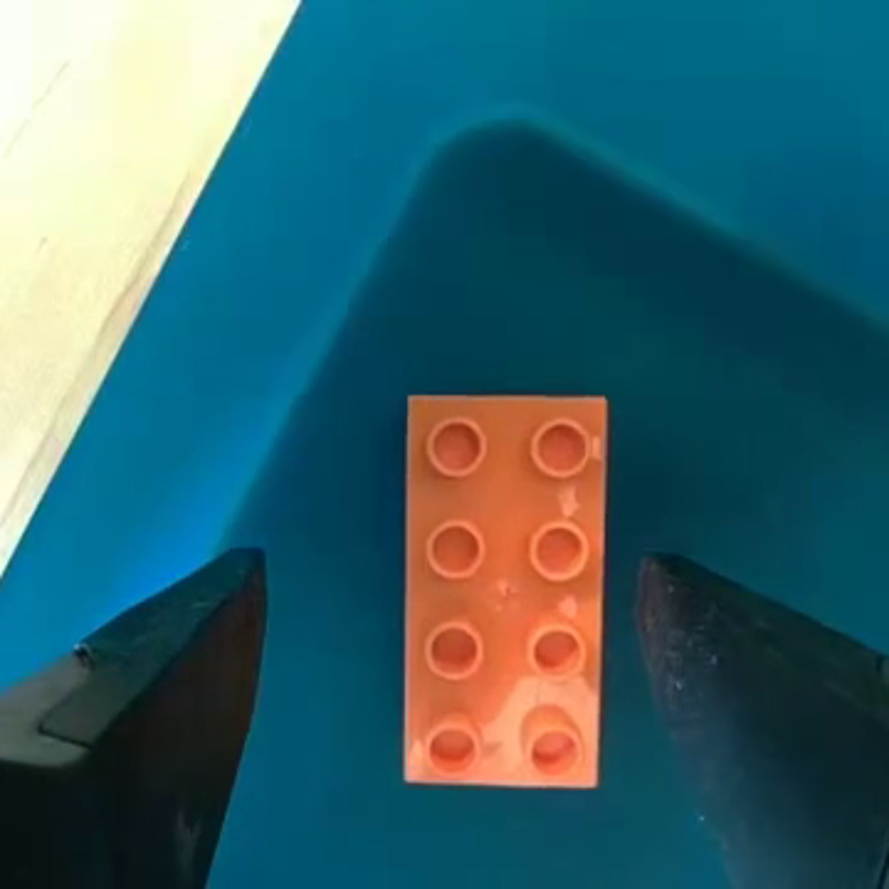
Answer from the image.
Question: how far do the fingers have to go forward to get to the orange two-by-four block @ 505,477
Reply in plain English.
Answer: The approach depth from the fingertips to the orange two-by-four block @ 505,477 is about 13 mm.

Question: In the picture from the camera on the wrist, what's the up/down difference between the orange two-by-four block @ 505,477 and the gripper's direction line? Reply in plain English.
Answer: The tool-frame vertical offset from the gripper line to the orange two-by-four block @ 505,477 comes out to 12 mm up.

